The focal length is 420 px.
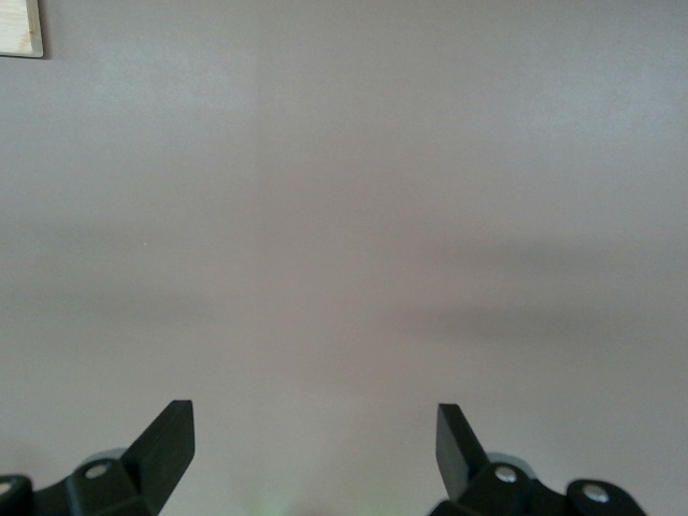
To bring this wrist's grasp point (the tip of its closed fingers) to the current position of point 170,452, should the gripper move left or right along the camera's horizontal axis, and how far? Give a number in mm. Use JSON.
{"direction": "left", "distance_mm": 45}

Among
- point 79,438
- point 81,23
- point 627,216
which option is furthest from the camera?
point 79,438

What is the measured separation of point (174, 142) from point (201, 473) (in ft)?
1.521

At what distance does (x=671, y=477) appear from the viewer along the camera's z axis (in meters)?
0.582

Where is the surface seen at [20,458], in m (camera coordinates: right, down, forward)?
(-0.473, 0.289, 0.600)

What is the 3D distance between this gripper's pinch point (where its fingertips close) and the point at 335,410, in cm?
42.7

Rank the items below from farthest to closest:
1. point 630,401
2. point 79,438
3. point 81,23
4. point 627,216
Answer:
point 79,438 → point 630,401 → point 627,216 → point 81,23

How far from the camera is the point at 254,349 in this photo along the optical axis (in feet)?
1.784

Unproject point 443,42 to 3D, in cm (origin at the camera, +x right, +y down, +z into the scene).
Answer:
(10.3, -23.1, 43.9)

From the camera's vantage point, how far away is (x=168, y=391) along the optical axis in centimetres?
56.4

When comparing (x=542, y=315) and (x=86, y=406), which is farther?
(x=86, y=406)

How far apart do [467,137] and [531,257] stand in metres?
0.165

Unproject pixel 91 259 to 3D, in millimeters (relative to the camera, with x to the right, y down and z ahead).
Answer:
(-318, 0, 515)

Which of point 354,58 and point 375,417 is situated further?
point 375,417

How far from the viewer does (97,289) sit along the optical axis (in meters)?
0.526

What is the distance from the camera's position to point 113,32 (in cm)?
44.4

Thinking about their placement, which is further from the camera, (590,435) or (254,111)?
(590,435)

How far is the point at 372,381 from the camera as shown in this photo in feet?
1.811

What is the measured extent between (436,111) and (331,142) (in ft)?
0.398

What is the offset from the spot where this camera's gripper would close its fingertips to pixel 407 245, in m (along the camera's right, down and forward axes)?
(0.084, -0.077, 0.337)

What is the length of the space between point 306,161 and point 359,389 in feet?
0.996

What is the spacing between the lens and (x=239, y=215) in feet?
1.625

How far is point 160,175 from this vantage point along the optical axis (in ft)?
1.591

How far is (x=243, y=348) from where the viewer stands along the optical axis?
0.544 m

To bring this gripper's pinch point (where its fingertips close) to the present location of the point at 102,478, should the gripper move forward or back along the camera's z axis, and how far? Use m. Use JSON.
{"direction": "back", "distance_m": 0.061}

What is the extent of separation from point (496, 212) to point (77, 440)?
0.650m

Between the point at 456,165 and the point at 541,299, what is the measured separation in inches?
7.88
